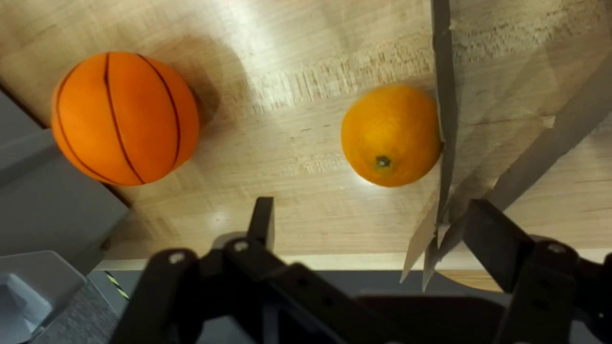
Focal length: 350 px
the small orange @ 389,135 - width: 0.049 m
